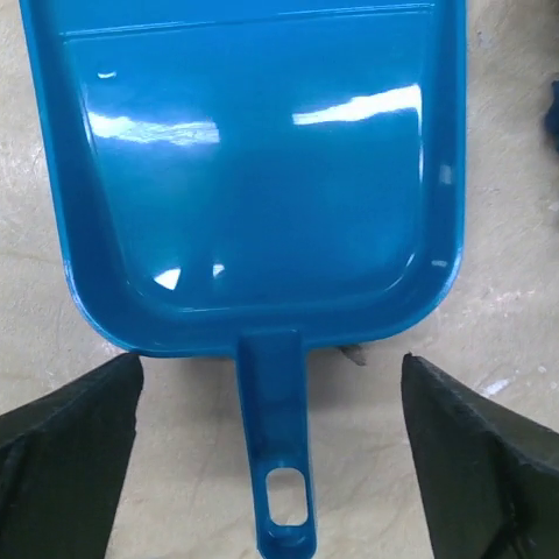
1. If the jaws kept going straight ahead, would they pass within 0.03 m of the blue dustpan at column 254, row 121?
No
2. What distance is the blue dustpan from the camera at? Roughly is fine.
0.15 m
